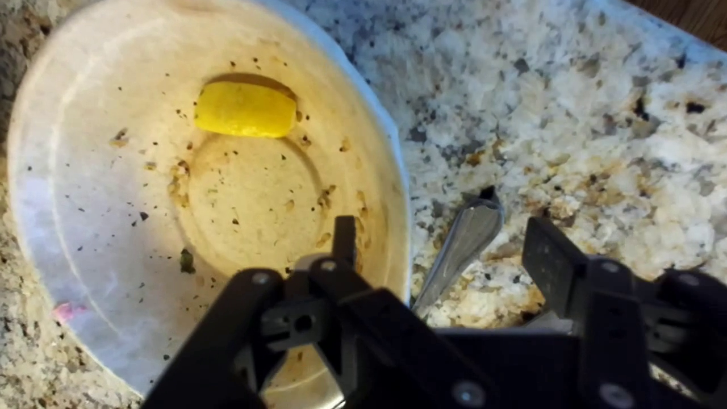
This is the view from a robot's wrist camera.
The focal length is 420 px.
> Out of the white bowl located at (x=267, y=193) and point (x=487, y=61), which one is the farther away?
Of the white bowl located at (x=267, y=193) and point (x=487, y=61), the one farther from the camera is the white bowl located at (x=267, y=193).
> Tell me which of point (x=93, y=59) and point (x=162, y=109) is more distant from the lens.
Comparing point (x=162, y=109) and point (x=93, y=59), the more distant object is point (x=162, y=109).
> Checking: how far is point (x=11, y=204) from my camera right now, in centimetres?
In camera coordinates, point (x=11, y=204) has a depth of 20.5 centimeters.
> Could you estimate how far point (x=472, y=195) is from the camera, in centimetres?
Seen from the camera, point (x=472, y=195) lies at a depth of 20.7 centimeters.
> What's the depth to point (x=634, y=90), in centimetres?
From the lens, point (x=634, y=90) is about 17.9 centimeters away.
> Tell me how far into the scene point (x=644, y=21) sits, measured from the camera. (Unit: centimetres)
Point (x=644, y=21) appears at a camera distance of 17.4 centimeters.
> Please determine how far apart point (x=634, y=90) and the white bowl located at (x=267, y=193) are. (Unit: centimetres)
The distance from point (x=634, y=90) to the white bowl located at (x=267, y=193) is 18.6 centimeters.
